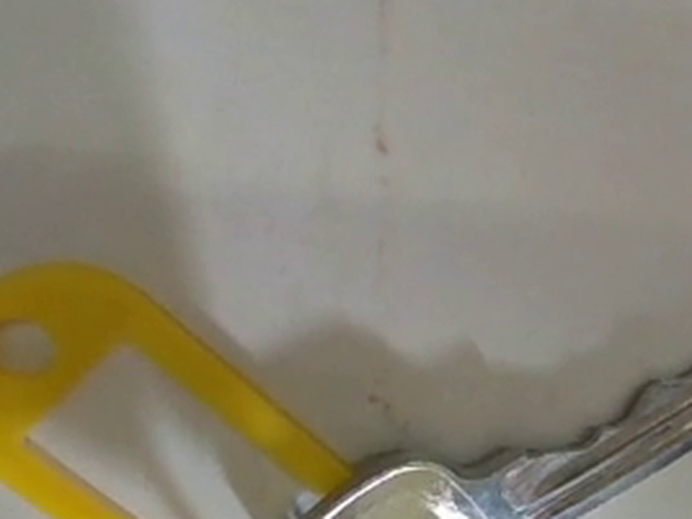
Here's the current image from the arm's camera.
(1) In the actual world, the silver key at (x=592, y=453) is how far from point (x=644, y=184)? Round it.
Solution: Straight line: 3 cm.
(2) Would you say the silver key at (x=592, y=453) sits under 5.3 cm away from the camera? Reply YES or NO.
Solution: NO.
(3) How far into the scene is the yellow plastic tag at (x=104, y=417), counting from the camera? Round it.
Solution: Estimated at 9 cm.
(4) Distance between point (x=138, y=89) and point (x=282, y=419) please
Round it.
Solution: approx 3 cm
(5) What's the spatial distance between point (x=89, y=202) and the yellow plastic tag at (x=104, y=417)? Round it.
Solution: 2 cm
